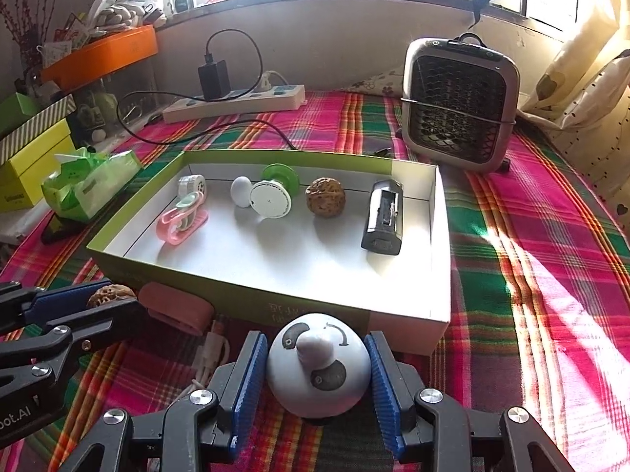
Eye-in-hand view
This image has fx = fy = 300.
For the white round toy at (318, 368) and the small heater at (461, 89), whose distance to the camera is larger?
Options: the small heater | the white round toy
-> the small heater
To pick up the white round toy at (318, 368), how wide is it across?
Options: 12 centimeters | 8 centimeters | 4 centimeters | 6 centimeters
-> 4 centimeters
